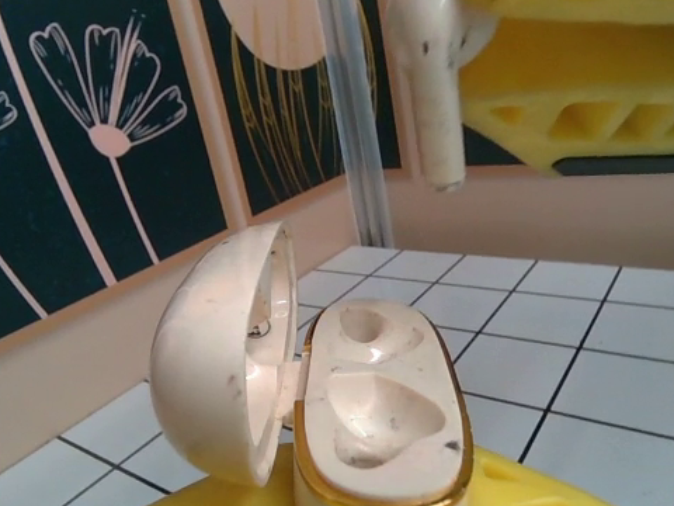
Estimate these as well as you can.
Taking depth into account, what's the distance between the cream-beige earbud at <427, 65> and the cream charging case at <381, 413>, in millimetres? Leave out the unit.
47
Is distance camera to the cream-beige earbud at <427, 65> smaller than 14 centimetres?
yes
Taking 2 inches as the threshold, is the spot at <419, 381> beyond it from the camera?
yes
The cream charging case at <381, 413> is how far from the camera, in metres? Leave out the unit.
0.074
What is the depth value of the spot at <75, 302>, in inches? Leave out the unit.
21.2
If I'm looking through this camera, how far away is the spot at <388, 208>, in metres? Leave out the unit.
0.890
